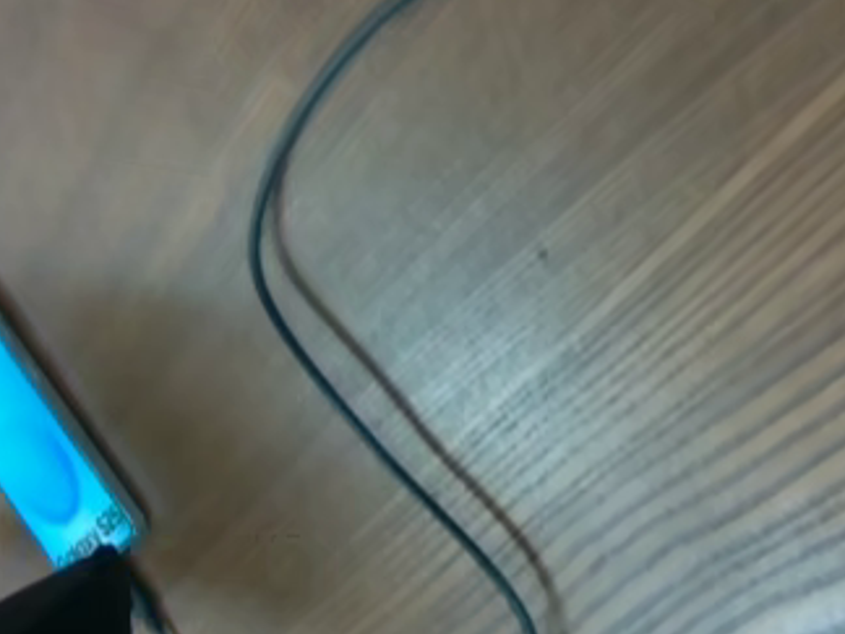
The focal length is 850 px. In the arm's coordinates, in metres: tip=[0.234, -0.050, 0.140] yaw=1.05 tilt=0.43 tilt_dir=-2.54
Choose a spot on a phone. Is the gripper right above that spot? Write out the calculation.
Phone: pixel (22, 429)
Where the gripper would land: (754, 293)
Gap right in the picture ~ -0.307 m
Gap up in the picture ~ -0.093 m
Picture right, in the arm's axes = (cos(yaw), sin(yaw)) = (cos(1.05), sin(1.05)) = (0.498, 0.867)
Picture up, in the arm's axes = (-sin(yaw), cos(yaw)) = (-0.867, 0.498)
Move = gap right * picture right + gap up * picture up = -0.307 * (0.498, 0.867) + (-0.093) * (-0.867, 0.498) = (-0.072, -0.312) m
New position = tip + move = (0.234, -0.050) + (-0.072, -0.312) = (0.162, -0.362) m
Length of the move = sqrt((-0.072)**2 + (-0.312)**2) = 0.320 m
Lined up (within 0.02 m)? 0.320 >= 0.02, so no
